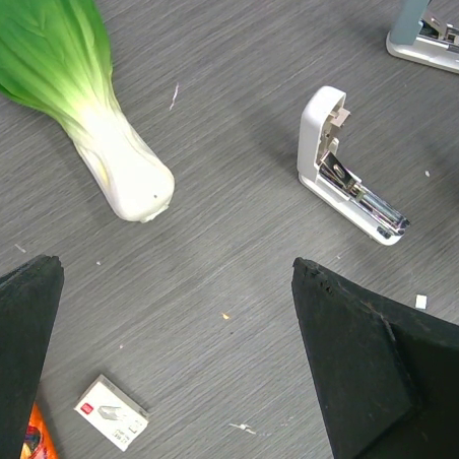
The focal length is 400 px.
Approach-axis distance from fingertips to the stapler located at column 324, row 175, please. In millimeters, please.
150 millimeters or so.
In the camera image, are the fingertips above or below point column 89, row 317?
In the camera image, the fingertips are above point column 89, row 317.
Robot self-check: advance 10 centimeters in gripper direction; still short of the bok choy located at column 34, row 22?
Yes.
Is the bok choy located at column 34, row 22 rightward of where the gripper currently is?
No.
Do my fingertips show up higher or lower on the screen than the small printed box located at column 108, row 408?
The fingertips are higher in the image.
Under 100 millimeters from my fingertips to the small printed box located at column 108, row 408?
No.
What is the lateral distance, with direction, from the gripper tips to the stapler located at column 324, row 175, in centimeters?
Close to 11.8 centimeters right.
